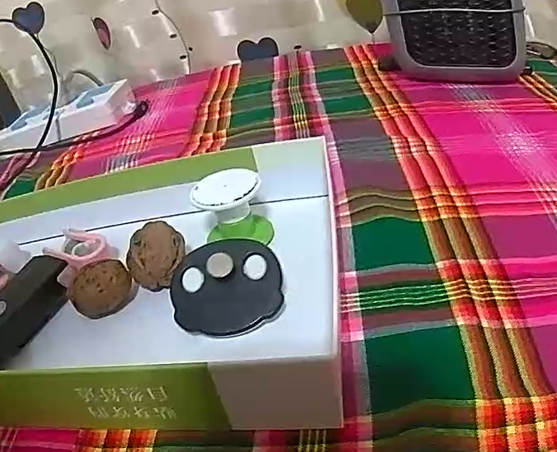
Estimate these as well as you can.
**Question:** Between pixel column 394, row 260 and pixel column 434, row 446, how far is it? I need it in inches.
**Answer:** About 3.7 in apart.

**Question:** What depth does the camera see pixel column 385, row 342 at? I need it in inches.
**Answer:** I'd say 7.2 in.

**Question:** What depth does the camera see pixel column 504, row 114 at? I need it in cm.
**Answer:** Roughly 34.3 cm from the viewpoint.

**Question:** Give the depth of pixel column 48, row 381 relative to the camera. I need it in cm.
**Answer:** Close to 15.2 cm.

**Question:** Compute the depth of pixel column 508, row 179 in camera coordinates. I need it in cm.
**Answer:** 26.7 cm or so.

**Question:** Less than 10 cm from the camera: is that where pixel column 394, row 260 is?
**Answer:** no

